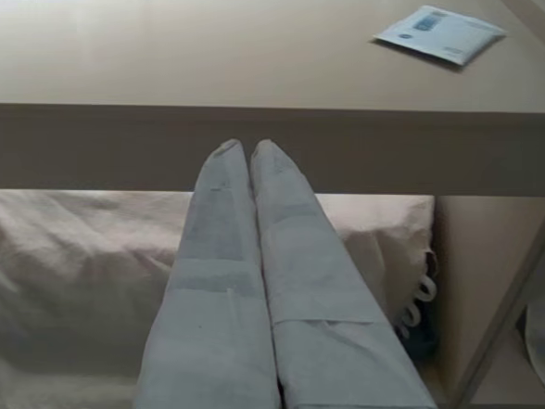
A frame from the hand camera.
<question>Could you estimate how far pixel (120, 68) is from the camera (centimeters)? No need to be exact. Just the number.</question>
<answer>57</answer>
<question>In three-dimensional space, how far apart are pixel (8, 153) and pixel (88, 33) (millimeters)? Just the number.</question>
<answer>165</answer>
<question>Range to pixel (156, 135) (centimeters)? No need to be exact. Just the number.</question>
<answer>54</answer>
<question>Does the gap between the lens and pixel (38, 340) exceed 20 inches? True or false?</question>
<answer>true</answer>
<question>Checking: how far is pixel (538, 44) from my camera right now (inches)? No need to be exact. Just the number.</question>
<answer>27</answer>
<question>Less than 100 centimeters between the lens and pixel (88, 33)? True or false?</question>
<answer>true</answer>
